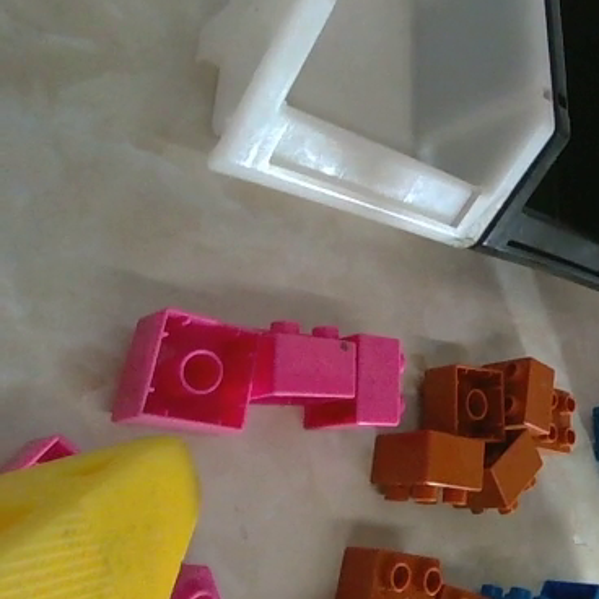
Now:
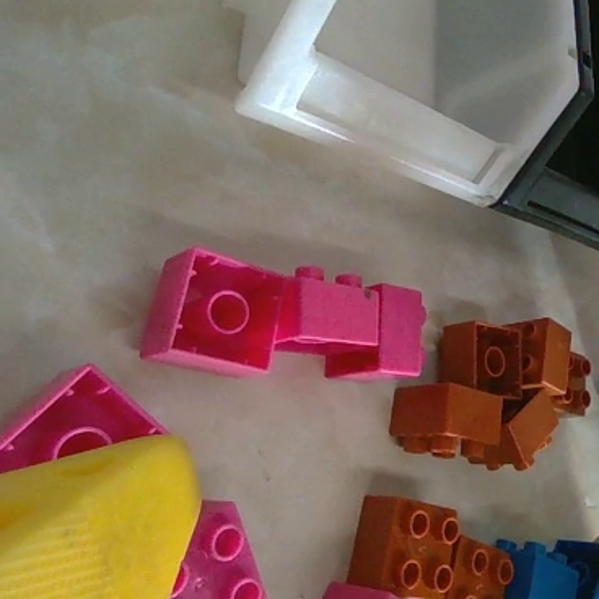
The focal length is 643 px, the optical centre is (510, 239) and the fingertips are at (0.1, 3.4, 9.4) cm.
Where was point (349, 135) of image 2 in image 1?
[323, 186]
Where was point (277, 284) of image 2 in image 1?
[251, 340]
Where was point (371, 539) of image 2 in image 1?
[352, 594]
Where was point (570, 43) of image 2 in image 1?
[545, 85]
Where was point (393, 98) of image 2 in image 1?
[366, 147]
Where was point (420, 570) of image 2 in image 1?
out of view
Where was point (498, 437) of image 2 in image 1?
[481, 482]
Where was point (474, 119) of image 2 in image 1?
[451, 162]
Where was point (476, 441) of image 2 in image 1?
[457, 488]
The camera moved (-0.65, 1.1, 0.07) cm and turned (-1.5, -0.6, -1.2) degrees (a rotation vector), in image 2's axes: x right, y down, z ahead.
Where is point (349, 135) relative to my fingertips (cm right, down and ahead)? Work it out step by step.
Same point in image 1: (323, 186)
Lens distortion: small
Without the rotation = (323, 186) rotated by (1.5, 0.6, 1.2) degrees = (331, 165)
Shift in y = 165 - 135 = 30 px
Pixels from centre = 165 - 239 = -74 px
Depth = (focal length * move down - pixels from centre * move ahead) / shift = (643 * 1.1 - (-74) * 0.07) / 30 = (707.3 - (-5.18)) / 30 = 712.48 / 30 = 23.7 cm
Right of the camera = (x - centre x) * depth / focal length = (349 - 510) * 23.7 / 643 = -5.9 cm
Down from the camera = (y - centre y) * depth / focal length = (135 - 239) * 23.7 / 643 = -3.8 cm
From the fingertips = (right, down, depth) - fingertips = (-5.9, -3.8, 23.7) - (0.1, 3.4, 9.4) = (-6.0, -7.2, 14.3) cm
Would closing now pinch that exact spot? no
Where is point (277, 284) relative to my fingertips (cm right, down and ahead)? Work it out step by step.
Same point in image 1: (251, 340)
Lens distortion: small
Without the rotation = (251, 340) rotated by (1.5, 0.6, 1.2) degrees = (258, 317)
Shift in y = 317 - 284 = 33 px
Pixels from centre = 317 - 239 = 78 px
Depth = (focal length * move down - pixels from centre * move ahead) / shift = (643 * 1.1 - 78 * 0.07) / 33 = (707.3 - 5.46) / 33 = 701.84 / 33 = 21.3 cm
Right of the camera = (x - centre x) * depth / focal length = (277 - 510) * 21.3 / 643 = -7.7 cm
Down from the camera = (y - centre y) * depth / focal length = (284 - 239) * 21.3 / 643 = 1.5 cm
From the fingertips = (right, down, depth) - fingertips = (-7.7, 1.5, 21.3) - (0.1, 3.4, 9.4) = (-7.8, -1.9, 11.9) cm
Would closing now pinch that exact spot? no
